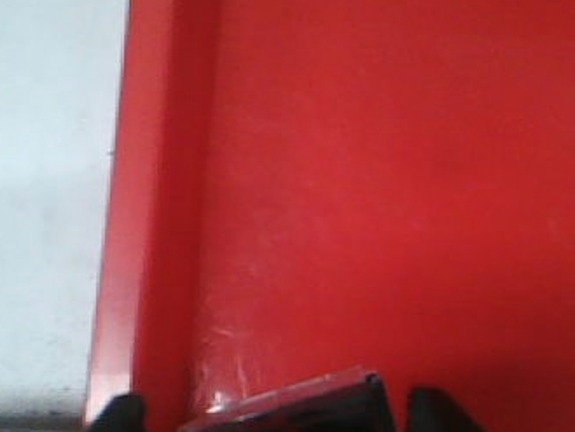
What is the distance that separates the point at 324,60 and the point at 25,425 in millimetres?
141

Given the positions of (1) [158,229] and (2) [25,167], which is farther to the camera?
(2) [25,167]

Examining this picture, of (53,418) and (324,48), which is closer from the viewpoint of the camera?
(53,418)

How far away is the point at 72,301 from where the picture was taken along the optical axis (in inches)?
10.08

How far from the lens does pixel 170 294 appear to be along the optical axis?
23.4 centimetres

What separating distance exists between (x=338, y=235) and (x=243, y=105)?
0.050 m

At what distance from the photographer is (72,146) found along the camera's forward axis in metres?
0.271

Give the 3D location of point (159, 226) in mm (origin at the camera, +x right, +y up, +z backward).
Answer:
(-34, -3, -228)

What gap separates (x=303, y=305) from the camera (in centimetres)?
25.3

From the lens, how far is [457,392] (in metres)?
0.250

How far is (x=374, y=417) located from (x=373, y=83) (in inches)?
4.18

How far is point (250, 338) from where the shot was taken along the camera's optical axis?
0.822ft

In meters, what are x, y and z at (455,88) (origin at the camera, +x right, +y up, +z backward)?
(0.052, 0.040, -0.268)

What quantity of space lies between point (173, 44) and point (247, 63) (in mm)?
35

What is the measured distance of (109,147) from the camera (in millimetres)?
270

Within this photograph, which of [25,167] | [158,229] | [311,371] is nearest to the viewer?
[158,229]

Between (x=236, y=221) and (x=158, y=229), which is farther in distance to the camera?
(x=236, y=221)

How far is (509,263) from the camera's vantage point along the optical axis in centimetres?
25.8

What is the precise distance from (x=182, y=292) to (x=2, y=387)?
61 mm

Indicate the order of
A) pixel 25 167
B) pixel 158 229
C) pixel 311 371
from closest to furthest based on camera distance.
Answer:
1. pixel 158 229
2. pixel 311 371
3. pixel 25 167

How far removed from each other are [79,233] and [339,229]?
79 mm

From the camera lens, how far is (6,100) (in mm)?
275

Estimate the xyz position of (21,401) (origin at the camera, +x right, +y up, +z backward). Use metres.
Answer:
(-0.077, -0.054, -0.249)
